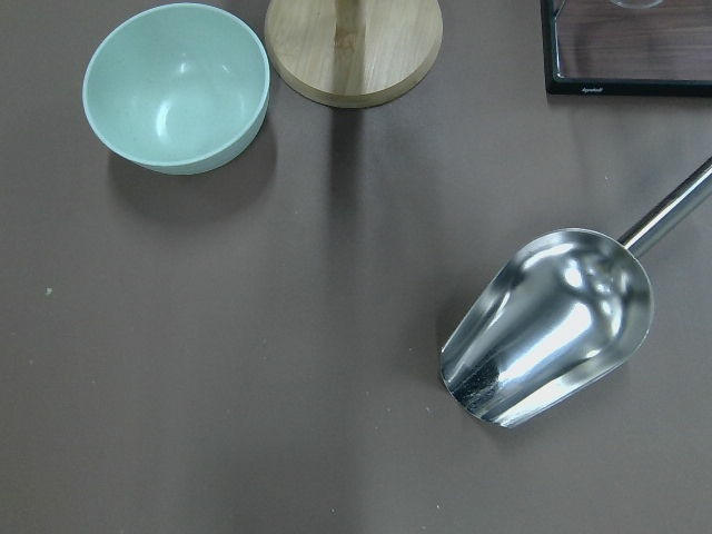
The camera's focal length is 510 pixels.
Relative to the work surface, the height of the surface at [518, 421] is 19 millimetres.
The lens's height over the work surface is 376 millimetres.
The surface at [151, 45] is 37 millimetres above the work surface.
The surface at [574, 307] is 21 millimetres above the work surface.
